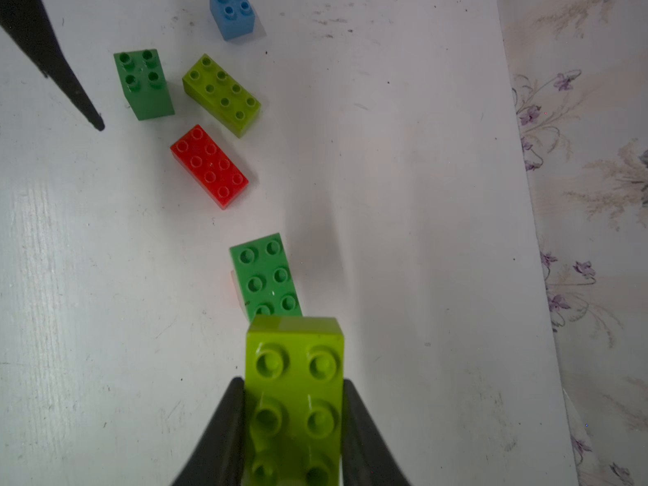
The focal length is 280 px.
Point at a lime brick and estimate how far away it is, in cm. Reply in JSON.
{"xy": [295, 346], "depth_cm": 8.1}
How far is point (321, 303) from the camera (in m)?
0.28
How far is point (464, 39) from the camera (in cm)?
35.5
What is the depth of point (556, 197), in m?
0.36
